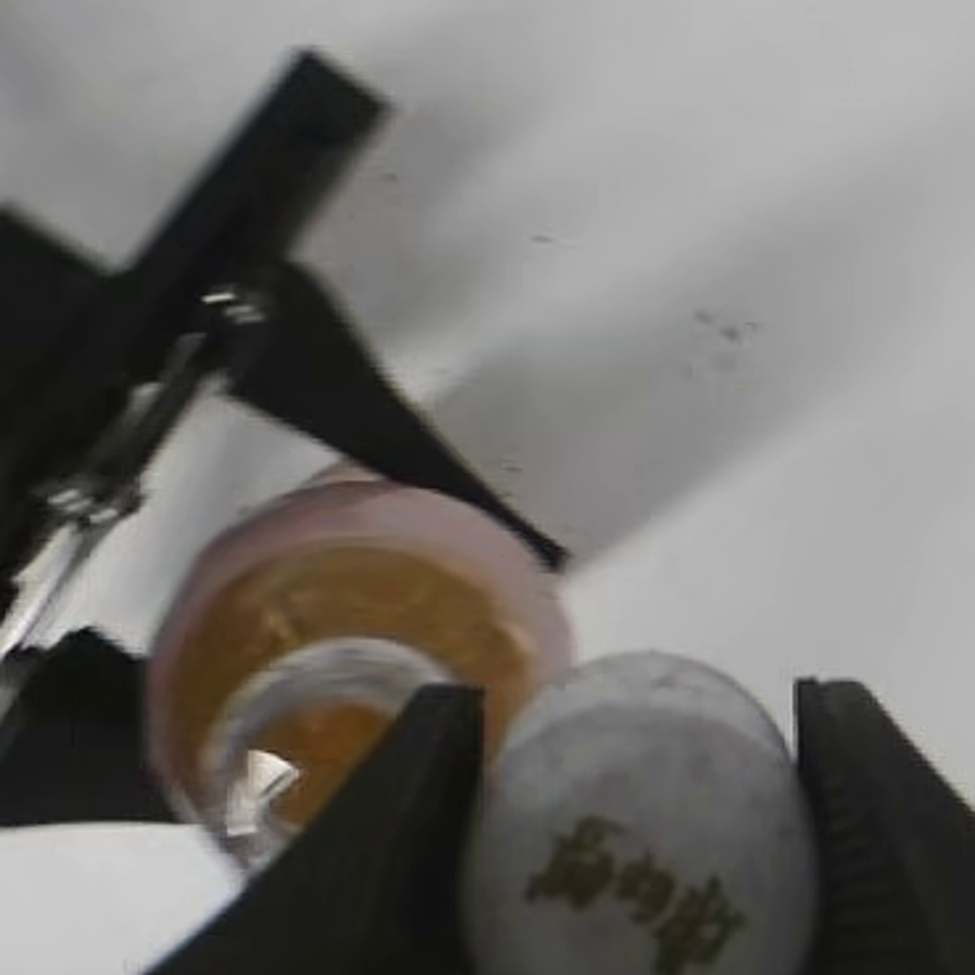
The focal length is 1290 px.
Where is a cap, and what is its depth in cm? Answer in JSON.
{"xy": [638, 857], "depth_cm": 10.1}
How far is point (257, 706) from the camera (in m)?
0.144
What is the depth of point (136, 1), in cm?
33.2
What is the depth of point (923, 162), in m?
0.365
